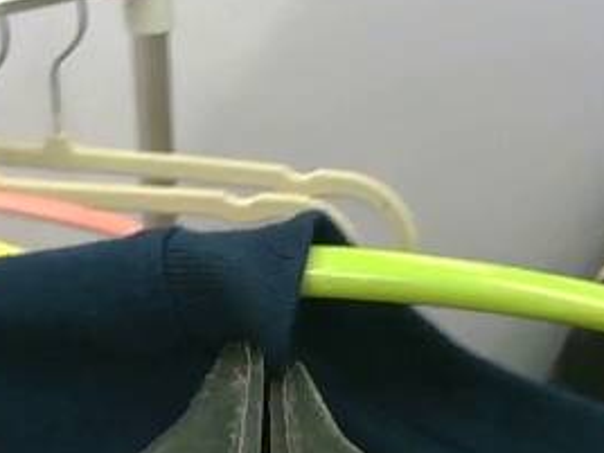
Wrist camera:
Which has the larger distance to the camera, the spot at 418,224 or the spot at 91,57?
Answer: spot at 418,224
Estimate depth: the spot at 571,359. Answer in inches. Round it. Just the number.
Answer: 29
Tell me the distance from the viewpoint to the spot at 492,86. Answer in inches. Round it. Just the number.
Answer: 30
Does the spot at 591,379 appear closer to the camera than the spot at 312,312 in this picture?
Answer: No
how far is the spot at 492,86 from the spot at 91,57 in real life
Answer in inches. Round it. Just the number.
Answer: 13
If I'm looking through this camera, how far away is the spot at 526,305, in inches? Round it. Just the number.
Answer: 5
